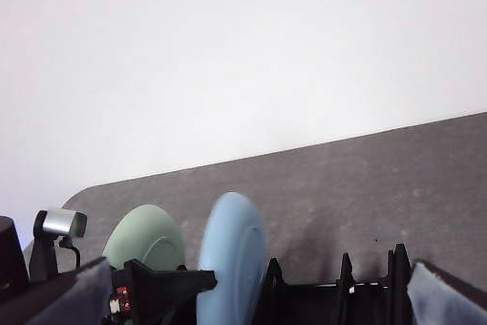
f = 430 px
How much space is there between your fingertips and the green plate at 141,245 (mm)? No need to be exact.
=> That's about 408mm.
Which way is the rack at 331,320 from the hand, and how far along each of the hand's axes (mm)? No need to be exact.
=> Approximately 73mm right, 222mm down and 253mm forward.
The blue plate at 231,273 is on the left or the right of the end effector?
=> Left, that's it.
How far is the blue plate at 231,273 in front of your fingers, counting only the gripper's forward direction (mm)? No need to be exact.
=> Approx. 264mm.
How far is the blue plate at 231,273 from the tool's pointing line, up or down, in the wrist camera image (mm)? No need to be exact.
=> Just 173mm down.
